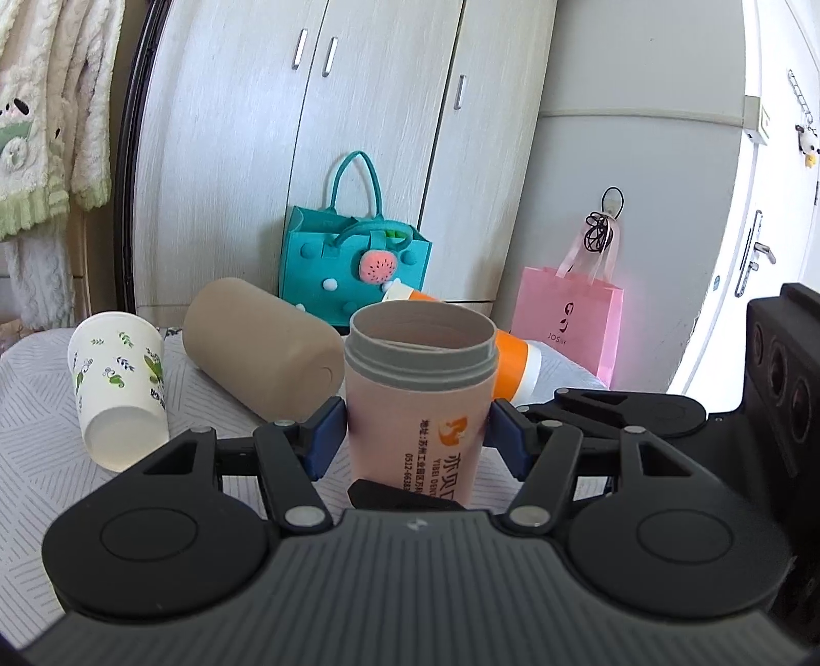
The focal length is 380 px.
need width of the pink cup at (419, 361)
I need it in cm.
5.1 cm

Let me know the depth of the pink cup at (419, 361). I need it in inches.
4.6 in

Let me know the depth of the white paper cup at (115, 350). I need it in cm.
16.5 cm

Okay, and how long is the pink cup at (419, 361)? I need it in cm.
7.4 cm

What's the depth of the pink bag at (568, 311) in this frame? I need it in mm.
901 mm

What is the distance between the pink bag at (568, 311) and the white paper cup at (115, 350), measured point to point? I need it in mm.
919 mm

